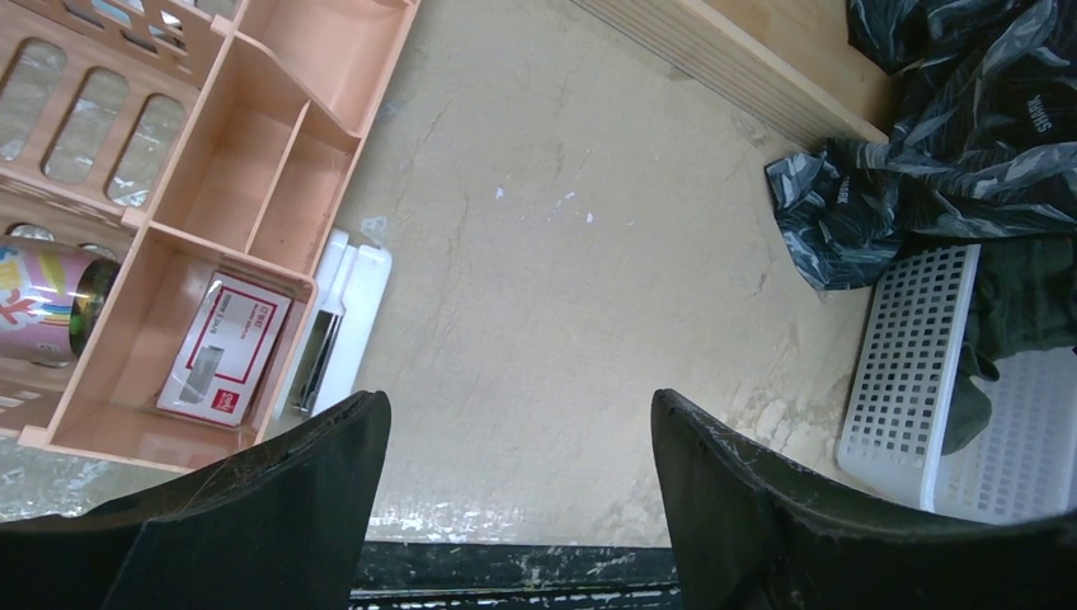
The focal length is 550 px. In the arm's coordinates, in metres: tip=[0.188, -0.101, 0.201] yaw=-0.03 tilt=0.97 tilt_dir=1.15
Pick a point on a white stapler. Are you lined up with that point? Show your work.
White stapler: at (337, 331)
Where the gripper would land if lowered straight down: (368, 363)
Offset right in the image: about -0.023 m
Offset up in the image: about 0.018 m
Image right, in the arm's axes = (cos(yaw), sin(yaw)) = (cos(-0.03), sin(-0.03)) = (1.000, -0.030)
Image up, in the arm's axes = (-sin(yaw), cos(yaw)) = (0.030, 1.000)
Move = offset right * image right + offset up * image up = -0.023 * (1.000, -0.030) + 0.018 * (0.030, 1.000) = (-0.022, 0.019) m
Target = tip + move = (0.188, -0.101) + (-0.022, 0.019) = (0.166, -0.082) m
Length of the move = sqrt((-0.022)^2 + 0.019^2) = 0.029 m
Lined up (within 0.02 m)? 0.029 >= 0.02, so no
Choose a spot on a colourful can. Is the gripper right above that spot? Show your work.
Colourful can: at (51, 306)
Where the gripper would land if lowered straight down: (368, 363)
Offset right in the image: about -0.132 m
Offset up in the image: about 0.027 m
Image right, in the arm's axes = (cos(yaw), sin(yaw)) = (cos(-0.03), sin(-0.03)) = (1.000, -0.030)
Image up, in the arm's axes = (-sin(yaw), cos(yaw)) = (0.030, 1.000)
Move = offset right * image right + offset up * image up = -0.132 * (1.000, -0.030) + 0.027 * (0.030, 1.000) = (-0.131, 0.031) m
Target = tip + move = (0.188, -0.101) + (-0.131, 0.031) = (0.057, -0.070) m
Length of the move = sqrt((-0.131)^2 + 0.031^2) = 0.135 m
Lined up (within 0.02 m)? 0.135 >= 0.02, so no
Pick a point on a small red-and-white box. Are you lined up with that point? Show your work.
Small red-and-white box: at (222, 362)
Where the gripper would land if lowered straight down: (368, 363)
Offset right in the image: about -0.074 m
Offset up in the image: about 0.003 m
Image right, in the arm's axes = (cos(yaw), sin(yaw)) = (cos(-0.03), sin(-0.03)) = (1.000, -0.030)
Image up, in the arm's axes = (-sin(yaw), cos(yaw)) = (0.030, 1.000)
Move = offset right * image right + offset up * image up = -0.074 * (1.000, -0.030) + 0.003 * (0.030, 1.000) = (-0.074, 0.005) m
Target = tip + move = (0.188, -0.101) + (-0.074, 0.005) = (0.114, -0.096) m
Length of the move = sqrt((-0.074)^2 + 0.005^2) = 0.074 m
Lined up (within 0.02 m)? 0.074 >= 0.02, so no
